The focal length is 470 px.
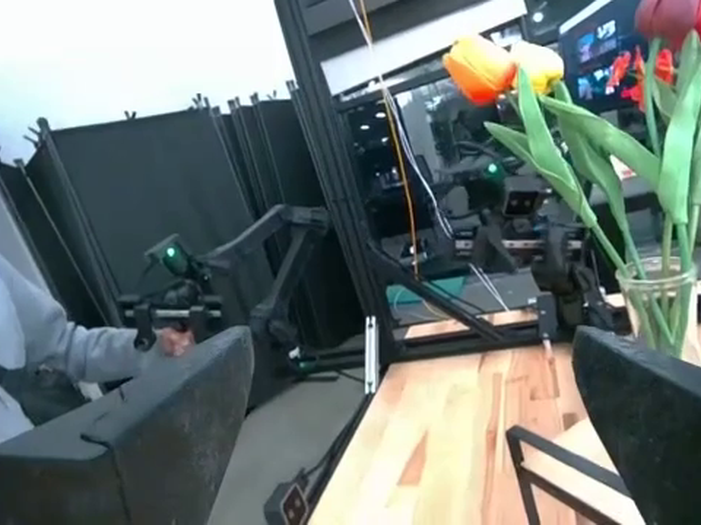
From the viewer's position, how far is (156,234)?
8.067 ft

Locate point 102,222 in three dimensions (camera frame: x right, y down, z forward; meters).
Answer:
(-1.173, -0.191, 2.295)

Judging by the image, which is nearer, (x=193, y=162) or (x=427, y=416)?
(x=427, y=416)

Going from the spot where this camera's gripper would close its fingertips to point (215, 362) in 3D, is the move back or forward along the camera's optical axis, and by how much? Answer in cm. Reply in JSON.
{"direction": "back", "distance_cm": 2.2}

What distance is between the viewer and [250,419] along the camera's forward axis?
2.680 m

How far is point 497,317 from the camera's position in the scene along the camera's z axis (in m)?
1.019

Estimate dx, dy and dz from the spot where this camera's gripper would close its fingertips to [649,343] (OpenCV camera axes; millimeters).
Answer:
(178, 34, 186)

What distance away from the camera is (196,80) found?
10.171 feet

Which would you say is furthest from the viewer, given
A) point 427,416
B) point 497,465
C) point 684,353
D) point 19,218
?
point 19,218

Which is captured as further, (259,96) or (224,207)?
(259,96)

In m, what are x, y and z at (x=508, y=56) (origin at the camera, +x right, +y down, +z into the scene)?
(0.098, -0.128, 0.286)

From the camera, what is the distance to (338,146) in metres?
0.868

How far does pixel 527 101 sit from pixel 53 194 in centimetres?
265.4

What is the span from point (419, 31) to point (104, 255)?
2623 millimetres

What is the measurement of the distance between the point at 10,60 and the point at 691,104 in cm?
359.0

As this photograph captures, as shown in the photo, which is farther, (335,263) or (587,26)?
(335,263)

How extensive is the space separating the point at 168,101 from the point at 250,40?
75.6 centimetres

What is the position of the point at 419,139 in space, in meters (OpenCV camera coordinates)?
(0.543, -0.960, 3.649)

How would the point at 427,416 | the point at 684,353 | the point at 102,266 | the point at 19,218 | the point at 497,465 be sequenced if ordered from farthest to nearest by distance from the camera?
the point at 19,218 → the point at 102,266 → the point at 427,416 → the point at 497,465 → the point at 684,353

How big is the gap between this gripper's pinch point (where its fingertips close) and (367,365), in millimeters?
805

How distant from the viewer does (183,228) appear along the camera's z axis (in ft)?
8.374

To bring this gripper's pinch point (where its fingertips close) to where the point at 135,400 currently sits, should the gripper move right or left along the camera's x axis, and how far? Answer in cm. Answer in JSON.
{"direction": "left", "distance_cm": 4.8}

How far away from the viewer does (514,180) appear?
0.625 metres

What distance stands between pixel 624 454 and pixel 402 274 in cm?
83.2

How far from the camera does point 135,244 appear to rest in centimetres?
238.9

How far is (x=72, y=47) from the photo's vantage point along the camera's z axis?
287.2cm

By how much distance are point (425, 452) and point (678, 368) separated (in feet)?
2.062
